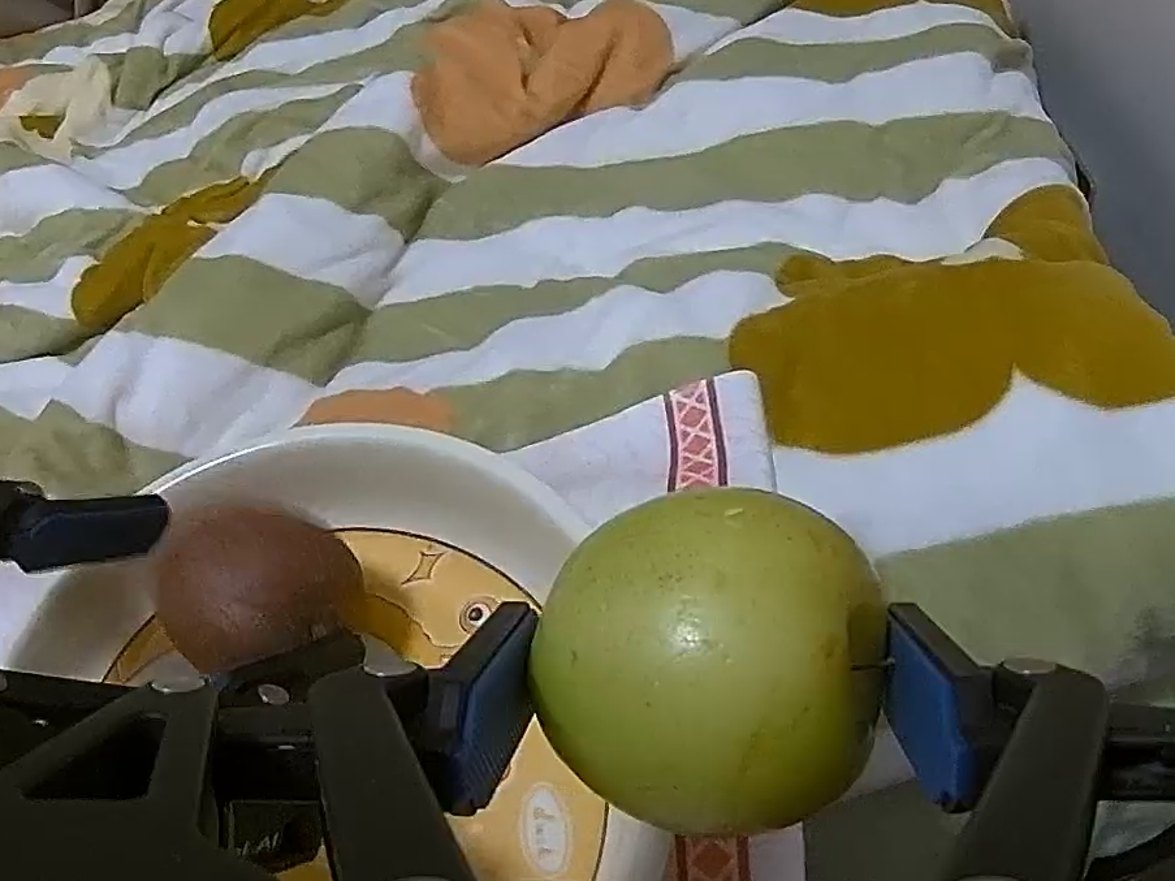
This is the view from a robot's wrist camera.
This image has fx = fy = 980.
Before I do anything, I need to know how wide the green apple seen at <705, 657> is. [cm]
4.6 centimeters.

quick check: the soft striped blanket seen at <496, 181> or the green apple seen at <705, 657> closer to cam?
The green apple.

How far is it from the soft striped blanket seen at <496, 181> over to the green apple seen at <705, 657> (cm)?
64.9 centimeters.

